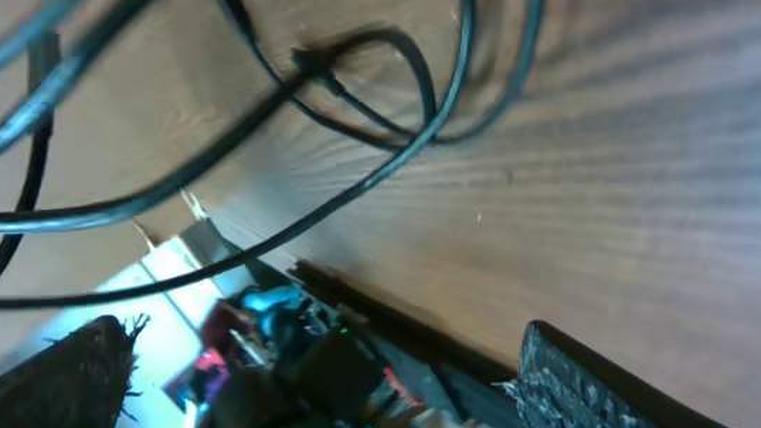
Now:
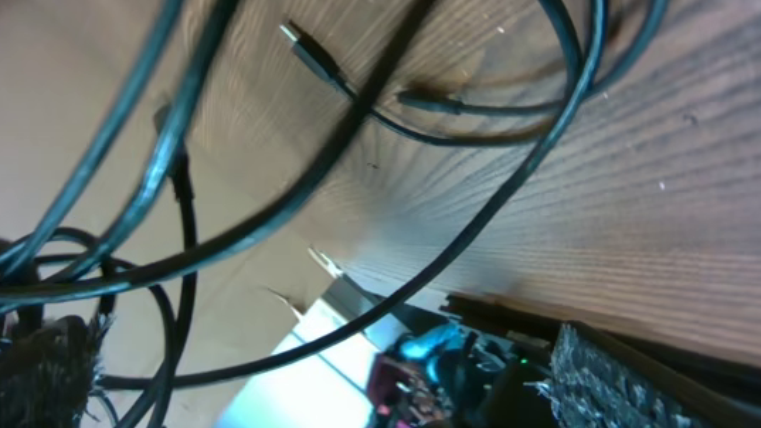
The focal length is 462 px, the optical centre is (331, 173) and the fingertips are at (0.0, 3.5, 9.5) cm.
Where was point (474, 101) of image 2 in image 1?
[367, 101]
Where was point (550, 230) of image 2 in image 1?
[392, 228]
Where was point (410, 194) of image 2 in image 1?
[287, 164]
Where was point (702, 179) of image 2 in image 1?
[504, 220]
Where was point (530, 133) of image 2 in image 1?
[397, 147]
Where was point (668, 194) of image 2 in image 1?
[480, 225]
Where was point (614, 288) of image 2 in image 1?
[428, 287]
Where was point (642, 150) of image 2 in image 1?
[473, 187]
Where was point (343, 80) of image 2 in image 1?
[254, 36]
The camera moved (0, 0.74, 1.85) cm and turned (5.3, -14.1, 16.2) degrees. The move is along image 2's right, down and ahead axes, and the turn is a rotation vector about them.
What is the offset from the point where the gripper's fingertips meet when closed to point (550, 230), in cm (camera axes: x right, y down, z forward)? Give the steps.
In image 1: (392, 228)
Lens distortion: small, but the parallax is too slight for a reliable depth
Estimated depth ≈ 24.7 cm
Right of the camera = (x - centre x) × depth / focal length = (550 - 331) × 24.7 / 462 = 11.7 cm
Down from the camera = (y - centre y) × depth / focal length = (230 - 173) × 24.7 / 462 = 3.0 cm
From the fingertips = (right, down, depth) - fingertips = (11.7, 3.0, 24.7) - (0.0, 3.5, 9.5) = (11.7, -0.5, 15.2) cm
Between the fingers? no
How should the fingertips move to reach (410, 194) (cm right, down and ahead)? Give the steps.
In image 1: (287, 164)
Lens distortion: small
Without the rotation = (287, 164) rotated by (-5.3, 14.1, -16.2) degrees = (405, 203)
Parallax in y = 203 - 194 = 9 px, too small to triangulate
Estimated depth ≈ 34.3 cm
Right of the camera = (x - centre x) × depth / focal length = (410 - 331) × 34.3 / 462 = 5.9 cm
Down from the camera = (y - centre y) × depth / focal length = (194 - 173) × 34.3 / 462 = 1.6 cm
From the fingertips = (right, down, depth) - fingertips = (5.9, 1.6, 34.3) - (0.0, 3.5, 9.5) = (5.9, -1.9, 24.8) cm
Between the fingers? no
